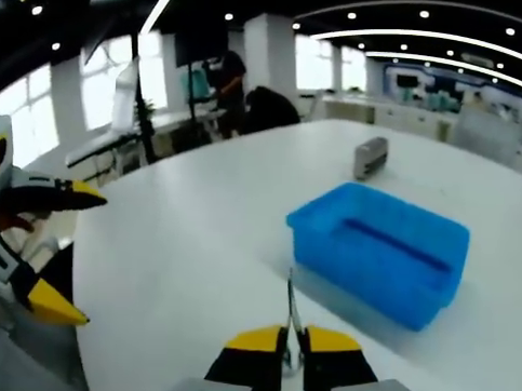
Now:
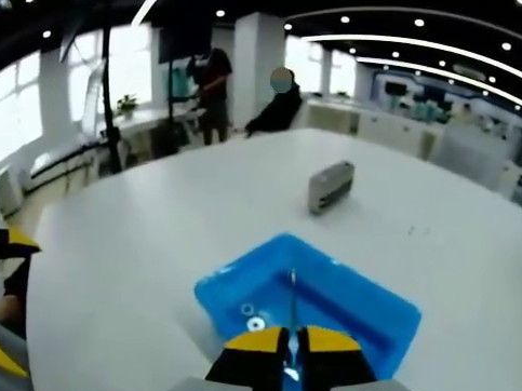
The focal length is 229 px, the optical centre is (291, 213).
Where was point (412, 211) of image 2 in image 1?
[440, 179]
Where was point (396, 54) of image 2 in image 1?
[404, 47]
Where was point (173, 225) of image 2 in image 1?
[231, 193]
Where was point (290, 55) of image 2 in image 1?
[300, 54]
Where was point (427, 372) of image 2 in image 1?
[480, 292]
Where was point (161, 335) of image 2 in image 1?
[241, 278]
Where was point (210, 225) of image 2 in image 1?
[268, 191]
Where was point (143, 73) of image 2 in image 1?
[157, 79]
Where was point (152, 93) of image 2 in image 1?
[168, 98]
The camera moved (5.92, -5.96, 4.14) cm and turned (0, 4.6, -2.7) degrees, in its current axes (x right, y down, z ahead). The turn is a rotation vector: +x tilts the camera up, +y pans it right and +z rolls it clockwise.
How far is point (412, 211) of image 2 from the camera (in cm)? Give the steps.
In image 1: (440, 179)
Lens distortion: too large to triangulate
Depth by eye ≈ 43.4 cm
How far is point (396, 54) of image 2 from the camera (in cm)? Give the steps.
In image 1: (404, 47)
Lens distortion: too large to triangulate
Depth by eye ≈ 416.9 cm
